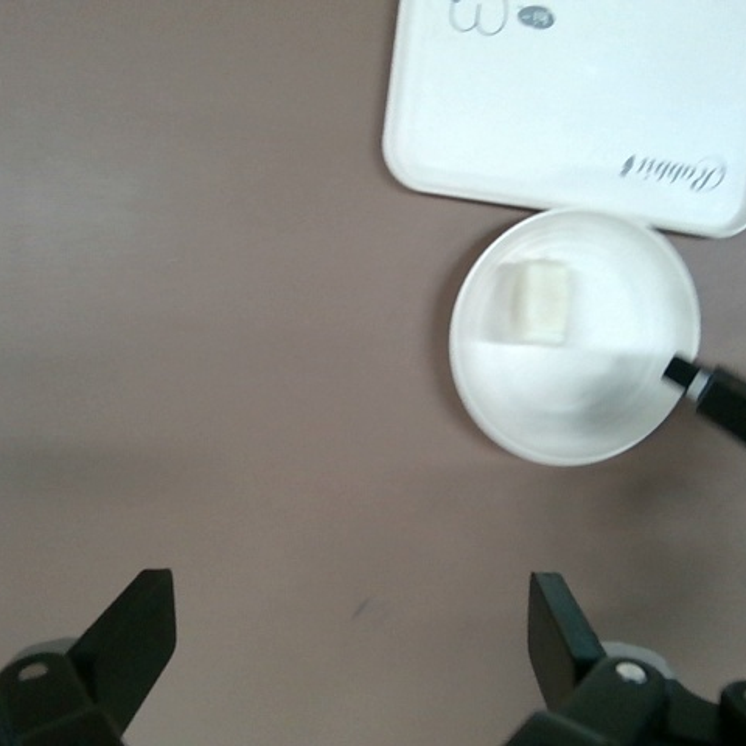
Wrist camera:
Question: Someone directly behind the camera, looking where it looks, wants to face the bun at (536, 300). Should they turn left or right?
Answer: right

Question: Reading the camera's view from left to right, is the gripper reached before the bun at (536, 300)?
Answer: yes

